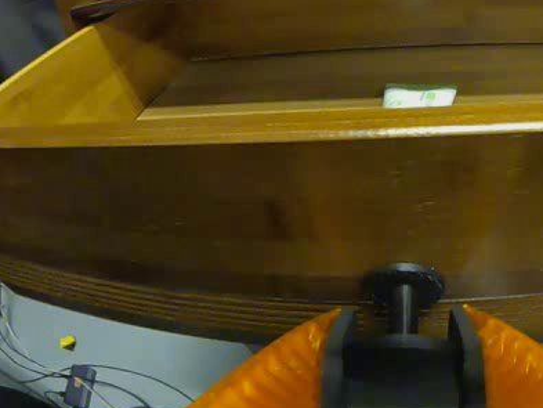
- At which pixel can you see the drawer, and how far away, in inches?
= x=424, y=172, 4.6 inches
- What is the depth value of pixel x=294, y=140? (in inches) Just the number.
= 4.7
- How far is the knob from me, looking through this camera? (in inches) Just the number.
= 5.6
